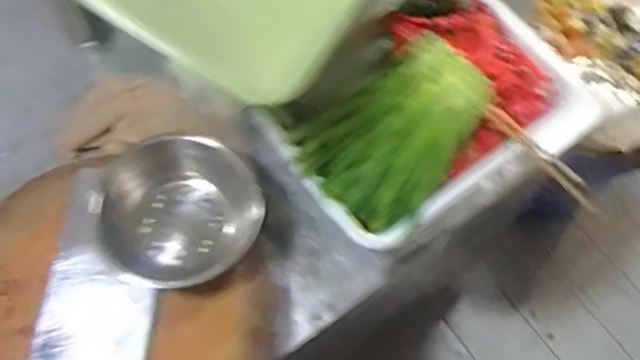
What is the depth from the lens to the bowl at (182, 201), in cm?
68.6
